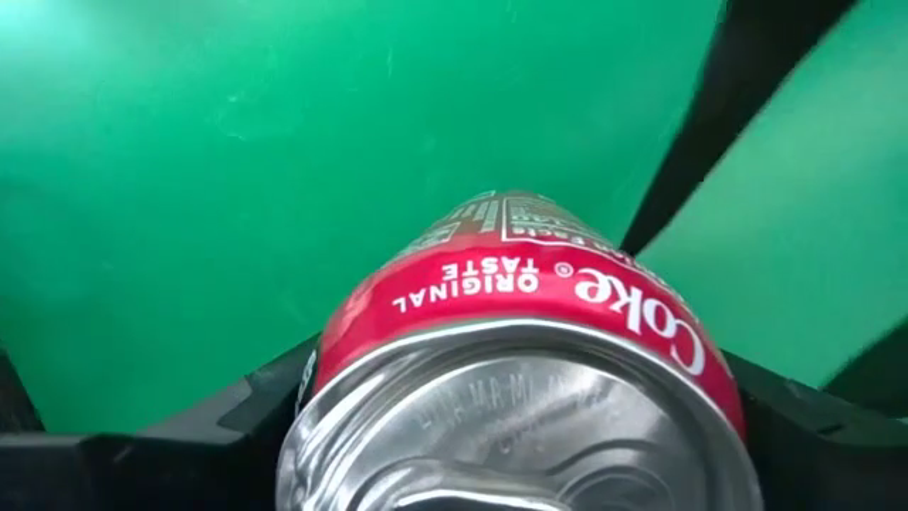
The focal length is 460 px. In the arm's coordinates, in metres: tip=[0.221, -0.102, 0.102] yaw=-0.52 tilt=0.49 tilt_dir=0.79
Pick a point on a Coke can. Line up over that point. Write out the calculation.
Coke can: at (518, 371)
Where the gripper would land: (500, 339)
Offset right in the picture ≈ -0.009 m, after correcting for the viewing angle (in raw pixels, the point is right of the landing spot)
Offset up in the picture ≈ -0.002 m
Picture right, in the arm's axes = (cos(yaw), sin(yaw)) = (cos(-0.52), sin(-0.52)) = (0.868, -0.497)
Picture up, in the arm's axes = (-sin(yaw), cos(yaw)) = (0.497, 0.868)
Move = offset right × picture right + offset up × picture up = -0.009 × (0.868, -0.497) + (-0.002) × (0.497, 0.868) = (-0.009, 0.003) m
New position = tip + move = (0.221, -0.102) + (-0.009, 0.003) = (0.212, -0.099) m
Length of the move = √((-0.009)² + 0.003²) = 0.009 m
Lined up before moving (within 0.02 m)? 0.009 < 0.02, so yes
